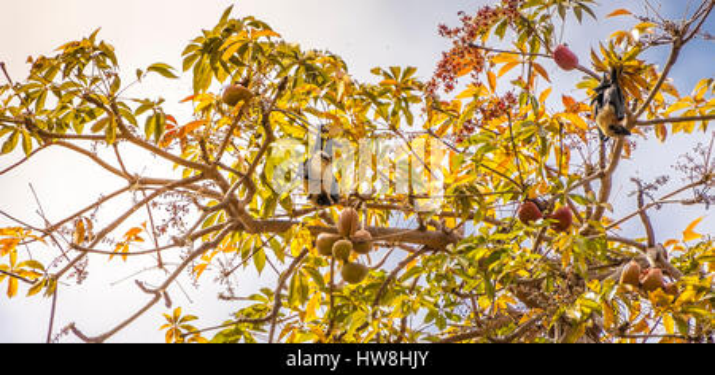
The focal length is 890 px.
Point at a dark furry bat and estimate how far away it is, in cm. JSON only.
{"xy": [609, 107], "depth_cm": 238.4}
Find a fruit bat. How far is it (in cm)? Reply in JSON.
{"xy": [321, 172], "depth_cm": 237.3}
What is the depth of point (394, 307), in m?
2.59
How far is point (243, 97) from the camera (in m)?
2.35
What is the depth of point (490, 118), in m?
2.81
